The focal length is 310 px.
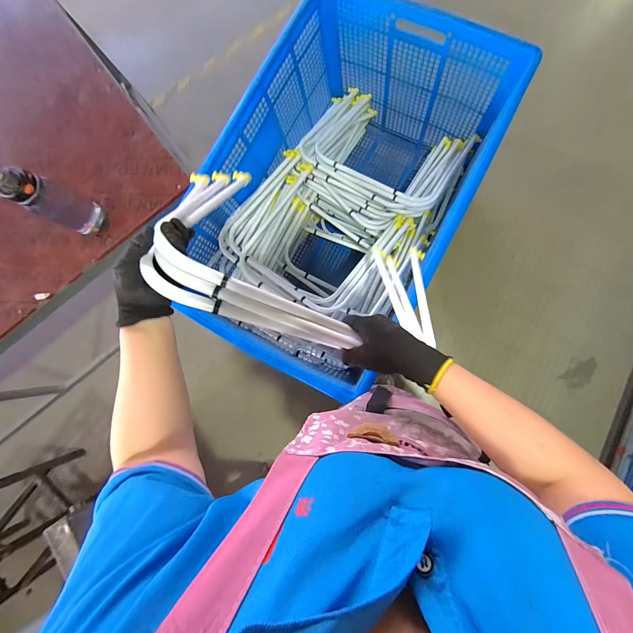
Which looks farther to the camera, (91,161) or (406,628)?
(91,161)

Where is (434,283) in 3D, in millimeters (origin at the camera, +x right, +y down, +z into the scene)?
(521, -145, 1327)

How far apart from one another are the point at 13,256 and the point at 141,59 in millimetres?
1833

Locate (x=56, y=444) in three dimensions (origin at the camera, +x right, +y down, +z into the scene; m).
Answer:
(-1.268, 0.624, 1.629)

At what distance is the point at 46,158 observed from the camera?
93.4 cm

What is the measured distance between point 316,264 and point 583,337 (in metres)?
1.252

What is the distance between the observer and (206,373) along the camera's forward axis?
5.105 feet

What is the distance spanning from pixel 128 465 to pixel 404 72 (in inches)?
52.25

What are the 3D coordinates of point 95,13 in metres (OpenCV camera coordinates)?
(-1.311, -1.816, 1.897)

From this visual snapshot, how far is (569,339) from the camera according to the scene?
1.337 m

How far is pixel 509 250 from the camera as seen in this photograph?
1388 millimetres

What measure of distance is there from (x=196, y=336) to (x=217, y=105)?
123.7 centimetres

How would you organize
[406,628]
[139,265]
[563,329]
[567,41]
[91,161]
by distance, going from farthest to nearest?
[567,41], [563,329], [91,161], [139,265], [406,628]

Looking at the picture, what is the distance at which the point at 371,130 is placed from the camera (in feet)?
4.520

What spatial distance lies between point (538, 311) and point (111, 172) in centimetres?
167.3

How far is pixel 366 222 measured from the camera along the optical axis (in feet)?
3.830

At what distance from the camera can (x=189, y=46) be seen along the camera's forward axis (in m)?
2.080

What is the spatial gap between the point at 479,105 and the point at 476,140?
131 mm

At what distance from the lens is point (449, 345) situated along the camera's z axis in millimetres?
1324

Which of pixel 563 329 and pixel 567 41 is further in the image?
pixel 567 41

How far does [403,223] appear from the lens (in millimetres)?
1012

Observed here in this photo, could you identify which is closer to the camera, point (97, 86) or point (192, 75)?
point (97, 86)

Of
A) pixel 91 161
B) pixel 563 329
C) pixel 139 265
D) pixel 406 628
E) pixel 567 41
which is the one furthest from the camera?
pixel 567 41
